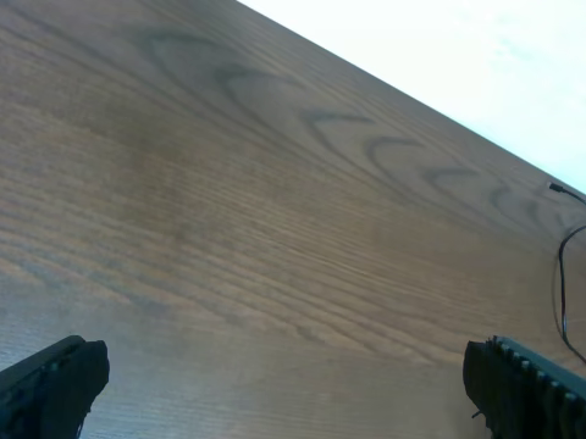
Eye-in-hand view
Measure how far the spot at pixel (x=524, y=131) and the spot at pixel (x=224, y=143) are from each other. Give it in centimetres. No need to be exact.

About 45 centimetres, straight-line.

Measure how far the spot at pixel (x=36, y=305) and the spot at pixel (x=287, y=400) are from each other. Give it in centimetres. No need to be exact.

About 25 centimetres, straight-line.

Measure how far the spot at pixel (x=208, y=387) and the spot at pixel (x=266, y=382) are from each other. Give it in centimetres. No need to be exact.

About 6 centimetres, straight-line.

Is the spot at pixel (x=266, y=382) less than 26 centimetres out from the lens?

no

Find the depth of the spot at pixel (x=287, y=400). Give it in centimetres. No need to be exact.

Roughly 41 centimetres from the viewpoint.

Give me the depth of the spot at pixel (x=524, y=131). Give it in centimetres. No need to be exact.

59 centimetres from the camera.

